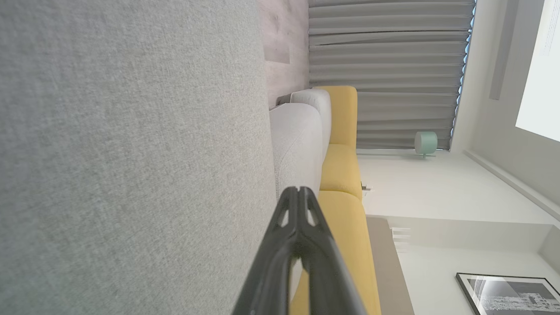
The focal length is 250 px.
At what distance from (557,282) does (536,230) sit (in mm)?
396

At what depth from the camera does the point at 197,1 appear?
205 mm

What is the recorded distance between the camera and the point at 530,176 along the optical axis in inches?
86.13

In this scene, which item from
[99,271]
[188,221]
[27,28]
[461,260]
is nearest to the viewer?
[27,28]

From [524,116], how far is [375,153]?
5.411 ft

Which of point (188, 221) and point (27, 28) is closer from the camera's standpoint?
point (27, 28)

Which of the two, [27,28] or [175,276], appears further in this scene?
[175,276]

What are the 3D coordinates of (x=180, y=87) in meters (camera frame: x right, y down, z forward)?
(-0.068, -0.048, 0.178)

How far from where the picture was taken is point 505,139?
2.608 m

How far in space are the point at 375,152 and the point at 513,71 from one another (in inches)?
69.73

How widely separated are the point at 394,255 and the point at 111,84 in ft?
5.741

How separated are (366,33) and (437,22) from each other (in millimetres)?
861

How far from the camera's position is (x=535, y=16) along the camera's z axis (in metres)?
2.246

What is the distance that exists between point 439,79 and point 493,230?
7.190ft

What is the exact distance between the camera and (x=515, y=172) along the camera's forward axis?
2407 millimetres

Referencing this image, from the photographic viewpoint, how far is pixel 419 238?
1.929m

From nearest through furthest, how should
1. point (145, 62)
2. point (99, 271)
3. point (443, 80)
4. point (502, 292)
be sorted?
point (99, 271) → point (145, 62) → point (502, 292) → point (443, 80)

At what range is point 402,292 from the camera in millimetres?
1241

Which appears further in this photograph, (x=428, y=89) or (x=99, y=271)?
(x=428, y=89)

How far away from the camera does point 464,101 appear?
3.159 m

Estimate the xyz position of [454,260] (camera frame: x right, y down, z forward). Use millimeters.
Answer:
(1350, 797, 1748)

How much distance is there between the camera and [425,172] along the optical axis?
2.741 metres

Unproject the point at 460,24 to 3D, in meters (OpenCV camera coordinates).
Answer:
(2.216, -1.644, 2.955)
